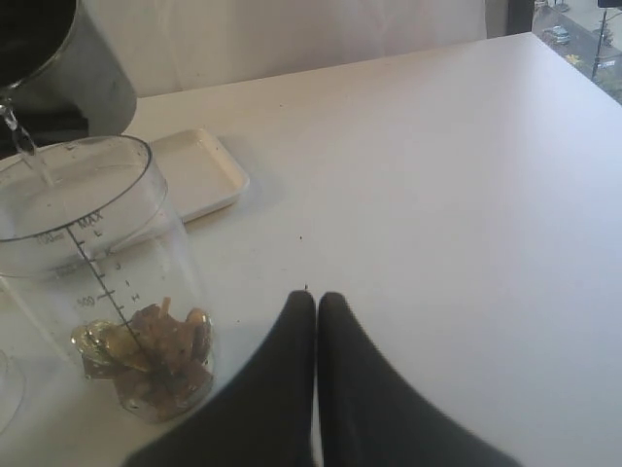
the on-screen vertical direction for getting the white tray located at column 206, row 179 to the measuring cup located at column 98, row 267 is down
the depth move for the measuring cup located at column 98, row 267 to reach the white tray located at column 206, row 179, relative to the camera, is farther
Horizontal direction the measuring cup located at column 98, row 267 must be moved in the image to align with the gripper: right.
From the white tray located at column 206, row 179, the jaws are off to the right as seen in the photo.
